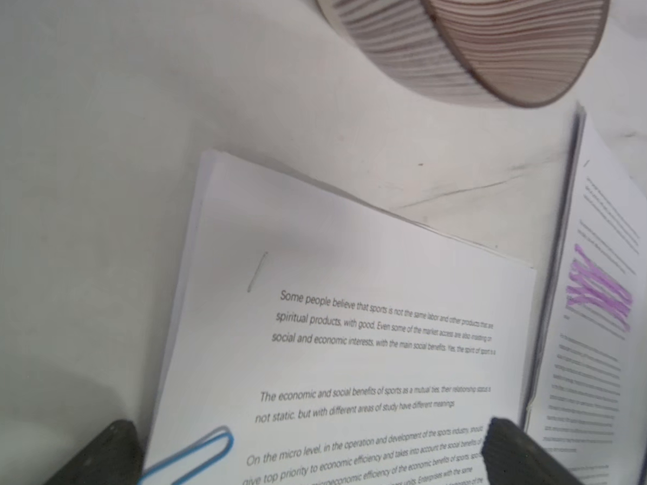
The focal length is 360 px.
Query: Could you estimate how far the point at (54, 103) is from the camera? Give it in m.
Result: 0.080
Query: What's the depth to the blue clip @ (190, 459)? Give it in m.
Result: 0.106
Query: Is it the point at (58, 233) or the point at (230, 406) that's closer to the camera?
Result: point at (58, 233)
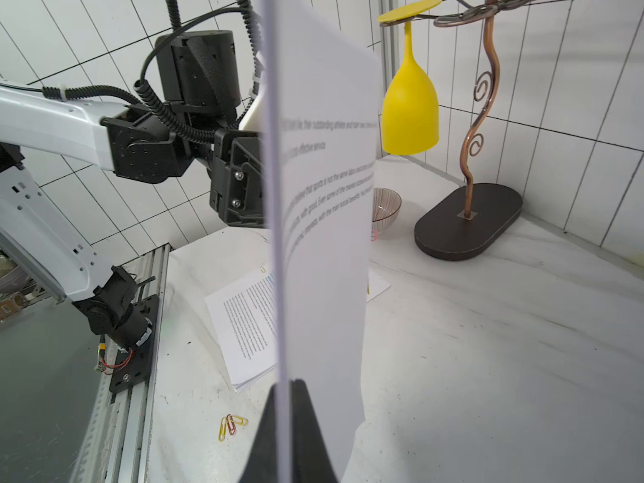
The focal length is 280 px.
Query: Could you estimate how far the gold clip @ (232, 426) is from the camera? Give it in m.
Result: 0.370
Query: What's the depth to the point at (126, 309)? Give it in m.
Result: 0.447
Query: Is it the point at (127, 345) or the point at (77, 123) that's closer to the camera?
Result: point at (77, 123)
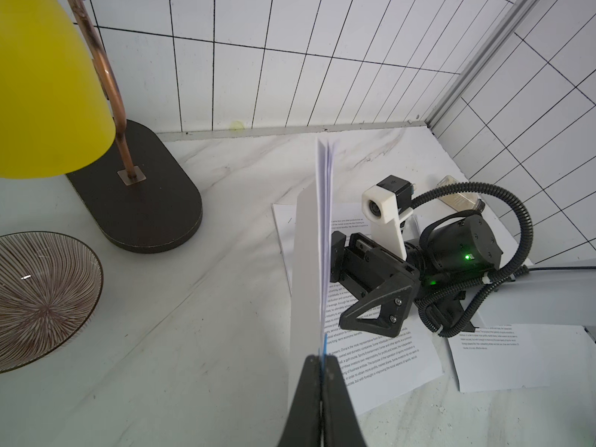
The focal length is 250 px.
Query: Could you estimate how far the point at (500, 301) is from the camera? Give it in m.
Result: 0.285
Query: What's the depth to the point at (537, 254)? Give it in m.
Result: 0.605
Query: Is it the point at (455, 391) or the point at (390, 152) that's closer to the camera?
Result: point at (455, 391)
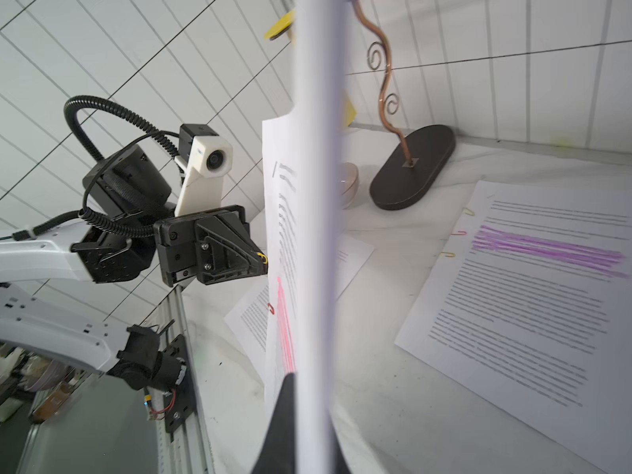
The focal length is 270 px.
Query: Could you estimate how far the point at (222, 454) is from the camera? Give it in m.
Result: 0.413
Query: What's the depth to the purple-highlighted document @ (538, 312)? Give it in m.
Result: 0.334
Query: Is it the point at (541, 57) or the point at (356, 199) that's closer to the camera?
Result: point at (541, 57)
